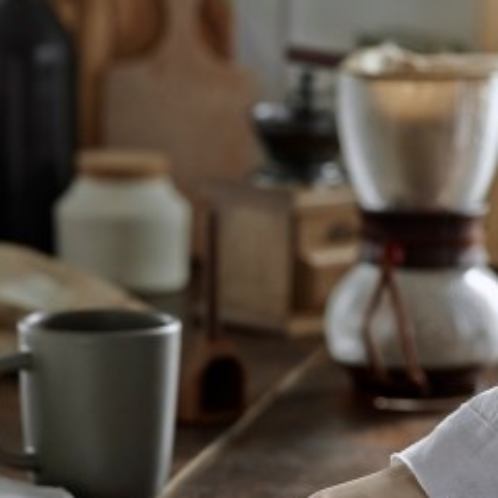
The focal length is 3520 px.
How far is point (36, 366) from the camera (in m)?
1.766
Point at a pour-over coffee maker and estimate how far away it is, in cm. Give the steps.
Pixel: (420, 226)
Opposite edges: (416, 408), (424, 56)
Size in pixels = √((424 − 416)² + (408 − 56)²) = 352 px
Real size ≈ 20.2 cm
Distance = focal length × real size / size in pixels = 3520 × 20.2 / 352 = 202.0 cm
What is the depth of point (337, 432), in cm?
194.6
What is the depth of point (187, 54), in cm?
250.3
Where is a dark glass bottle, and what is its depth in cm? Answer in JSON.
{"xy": [25, 89], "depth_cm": 236.7}
